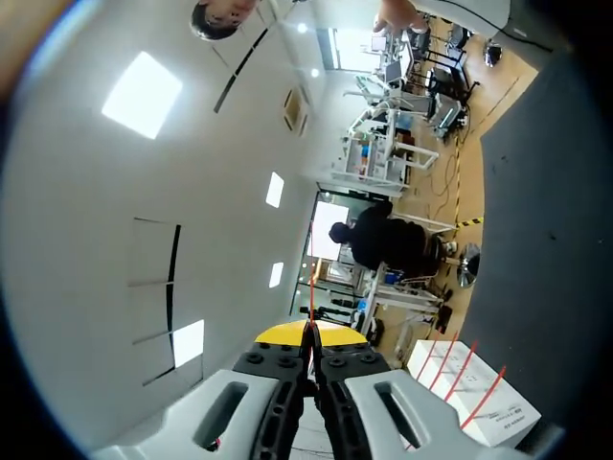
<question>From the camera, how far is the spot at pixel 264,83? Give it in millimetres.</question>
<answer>2318</answer>
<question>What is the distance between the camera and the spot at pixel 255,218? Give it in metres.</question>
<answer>3.211</answer>
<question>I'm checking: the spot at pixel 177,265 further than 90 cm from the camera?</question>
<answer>Yep</answer>
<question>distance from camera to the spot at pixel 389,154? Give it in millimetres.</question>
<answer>2695</answer>
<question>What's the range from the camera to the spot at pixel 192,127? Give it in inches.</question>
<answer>59.2</answer>
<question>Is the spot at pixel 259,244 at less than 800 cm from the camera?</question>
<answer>Yep</answer>
